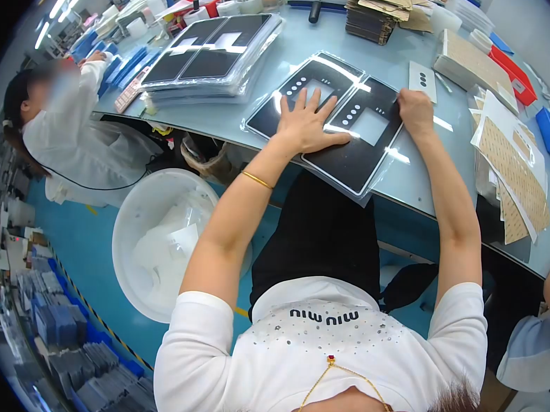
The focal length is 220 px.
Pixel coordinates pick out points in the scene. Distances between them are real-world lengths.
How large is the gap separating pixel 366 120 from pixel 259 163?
0.237 m

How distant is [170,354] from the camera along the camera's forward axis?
16.3cm

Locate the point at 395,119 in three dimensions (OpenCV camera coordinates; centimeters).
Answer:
(24.6, -18.3, 37.1)

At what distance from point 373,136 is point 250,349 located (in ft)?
1.312

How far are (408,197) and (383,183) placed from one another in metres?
0.055

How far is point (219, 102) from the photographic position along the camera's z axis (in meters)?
0.417

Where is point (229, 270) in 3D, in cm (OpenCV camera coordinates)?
(-6.2, 8.5, 27.4)

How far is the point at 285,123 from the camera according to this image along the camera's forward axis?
0.364 meters

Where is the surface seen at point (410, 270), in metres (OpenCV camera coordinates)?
(0.554, 0.265, 0.731)

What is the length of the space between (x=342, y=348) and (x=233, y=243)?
0.672ft

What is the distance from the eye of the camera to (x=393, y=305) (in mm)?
686

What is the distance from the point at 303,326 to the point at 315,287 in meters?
0.168

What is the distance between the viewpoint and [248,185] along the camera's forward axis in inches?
12.23

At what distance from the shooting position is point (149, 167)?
736mm

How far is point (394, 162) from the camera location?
351 millimetres

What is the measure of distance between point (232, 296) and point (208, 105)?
1.292ft

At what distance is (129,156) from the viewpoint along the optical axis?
0.770 m

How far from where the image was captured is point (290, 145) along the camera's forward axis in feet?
1.086
